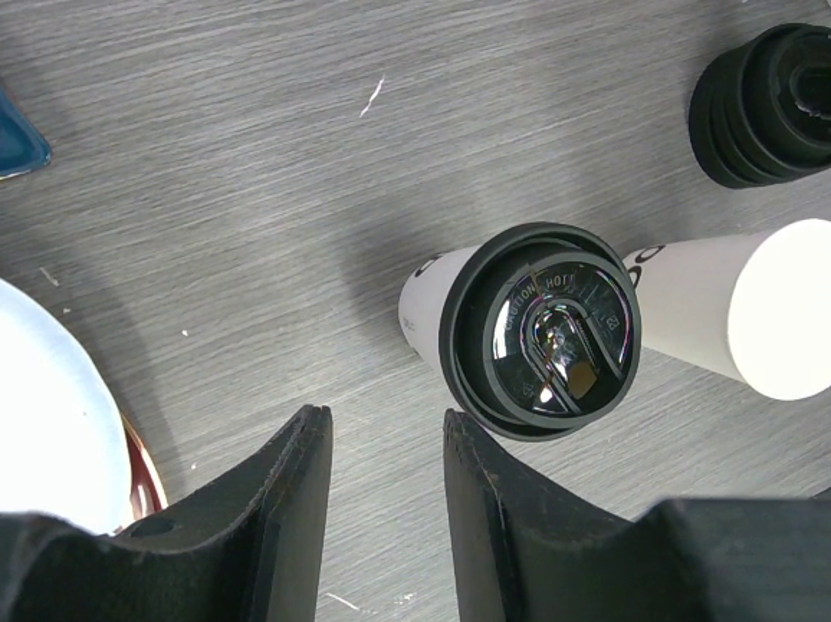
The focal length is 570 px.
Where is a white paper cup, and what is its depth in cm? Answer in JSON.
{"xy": [756, 309], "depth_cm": 25.7}
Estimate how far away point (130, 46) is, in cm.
26.4
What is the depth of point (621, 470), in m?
0.388
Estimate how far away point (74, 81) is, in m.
0.260
